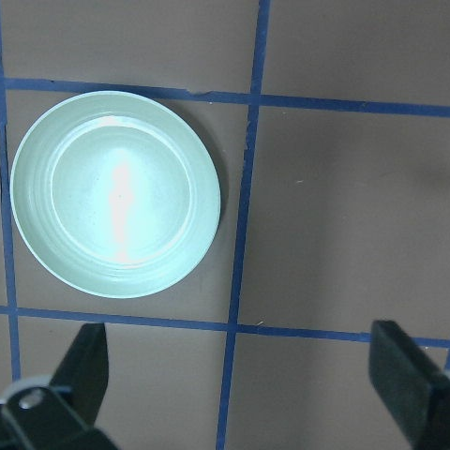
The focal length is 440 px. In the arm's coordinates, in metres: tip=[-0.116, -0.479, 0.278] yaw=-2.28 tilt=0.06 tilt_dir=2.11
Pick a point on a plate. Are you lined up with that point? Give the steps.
Plate: pixel (114, 187)
Where the gripper would land: (229, 189)
Offset right in the picture ≈ -0.110 m
Offset up in the picture ≈ 0.004 m
Picture right, in the arm's axes = (cos(yaw), sin(yaw)) = (cos(-2.28), sin(-2.28)) = (-0.651, -0.759)
Picture up, in the arm's axes = (-sin(yaw), cos(yaw)) = (0.759, -0.651)
Move = offset right × picture right + offset up × picture up = -0.110 × (-0.651, -0.759) + 0.004 × (0.759, -0.651) = (0.075, 0.081) m
Target = tip + move = (-0.116, -0.479) + (0.075, 0.081) = (-0.041, -0.398) m
Length of the move = √(0.075² + 0.081²) = 0.110 m
Lined up (within 0.02 m)? 0.110 ≥ 0.02, so no
